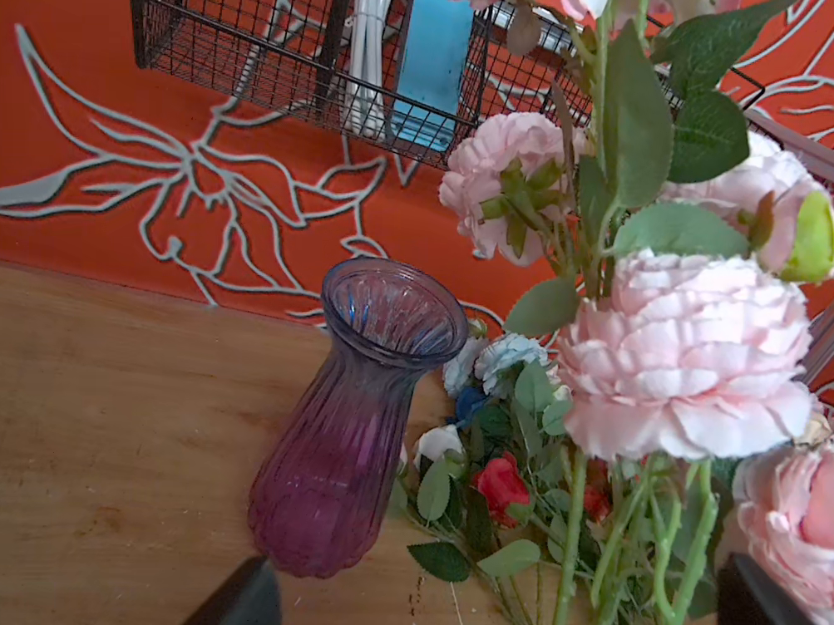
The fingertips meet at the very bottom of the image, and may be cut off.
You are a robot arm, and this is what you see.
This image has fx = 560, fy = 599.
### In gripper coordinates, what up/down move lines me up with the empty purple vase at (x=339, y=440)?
Down by 18.1 centimeters.

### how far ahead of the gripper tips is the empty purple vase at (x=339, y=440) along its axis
~22.9 centimeters.

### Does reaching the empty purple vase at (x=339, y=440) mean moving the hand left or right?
Left.

